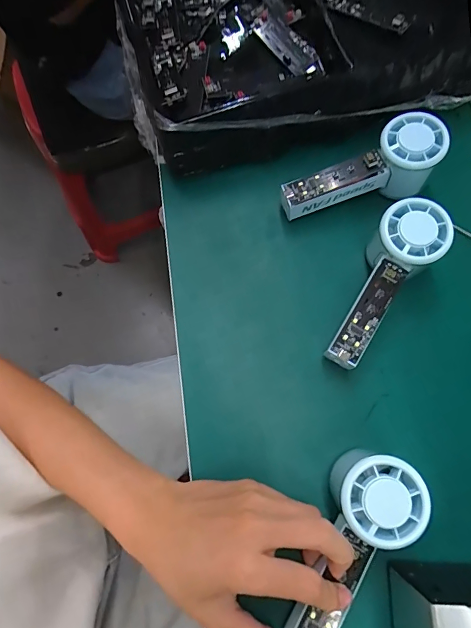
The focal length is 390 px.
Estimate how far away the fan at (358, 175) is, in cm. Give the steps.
Edges: (288, 221), (446, 125)
Real size ≈ 17.5 cm
Size in the image = √((446 − 288)² + (221 − 125)²) = 185 px
Distance = focal length × real size / size in the image = 390 × 17.5 / 185 = 36.9 cm
